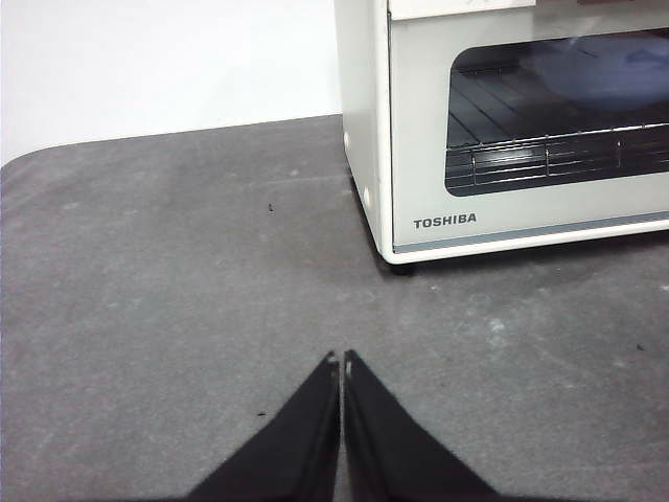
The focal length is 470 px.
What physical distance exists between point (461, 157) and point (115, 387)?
0.798ft

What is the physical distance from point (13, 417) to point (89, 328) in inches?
2.85

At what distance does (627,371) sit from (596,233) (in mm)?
99

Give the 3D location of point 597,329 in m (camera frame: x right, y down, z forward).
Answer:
(0.154, 0.047, 0.288)

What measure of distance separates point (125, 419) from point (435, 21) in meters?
0.264

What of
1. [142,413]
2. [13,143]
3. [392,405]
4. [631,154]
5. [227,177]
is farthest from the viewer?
[13,143]

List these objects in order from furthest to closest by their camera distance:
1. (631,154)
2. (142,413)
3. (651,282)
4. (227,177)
(227,177)
(651,282)
(631,154)
(142,413)

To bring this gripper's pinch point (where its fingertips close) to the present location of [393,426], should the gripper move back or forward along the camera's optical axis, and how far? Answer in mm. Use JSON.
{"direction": "back", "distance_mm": 41}

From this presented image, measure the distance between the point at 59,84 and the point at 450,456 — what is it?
2.300ft

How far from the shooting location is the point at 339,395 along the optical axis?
0.110 meters

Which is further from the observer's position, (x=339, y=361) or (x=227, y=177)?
(x=227, y=177)

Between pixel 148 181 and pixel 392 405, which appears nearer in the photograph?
pixel 392 405

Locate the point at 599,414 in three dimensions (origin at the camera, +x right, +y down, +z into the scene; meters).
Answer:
(0.129, 0.082, 0.240)

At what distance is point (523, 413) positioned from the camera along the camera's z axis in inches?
9.58

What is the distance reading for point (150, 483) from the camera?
0.227m

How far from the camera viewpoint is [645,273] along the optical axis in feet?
1.083

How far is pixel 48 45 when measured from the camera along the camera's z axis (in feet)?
1.917

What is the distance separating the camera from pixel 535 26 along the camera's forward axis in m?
0.245

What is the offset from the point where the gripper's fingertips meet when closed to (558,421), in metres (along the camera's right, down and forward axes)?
(0.107, 0.055, 0.115)

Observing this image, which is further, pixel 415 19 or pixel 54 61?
pixel 54 61

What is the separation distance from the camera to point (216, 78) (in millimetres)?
629

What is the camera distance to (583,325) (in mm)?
292

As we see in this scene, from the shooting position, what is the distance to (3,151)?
2.116ft

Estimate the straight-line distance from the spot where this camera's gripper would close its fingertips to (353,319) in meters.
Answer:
0.189

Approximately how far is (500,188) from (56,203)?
44.7 centimetres

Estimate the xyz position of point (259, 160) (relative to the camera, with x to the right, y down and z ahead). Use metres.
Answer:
(-0.097, -0.106, 0.555)

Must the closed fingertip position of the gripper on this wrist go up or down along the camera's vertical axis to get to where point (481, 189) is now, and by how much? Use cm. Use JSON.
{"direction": "up", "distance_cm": 6.8}
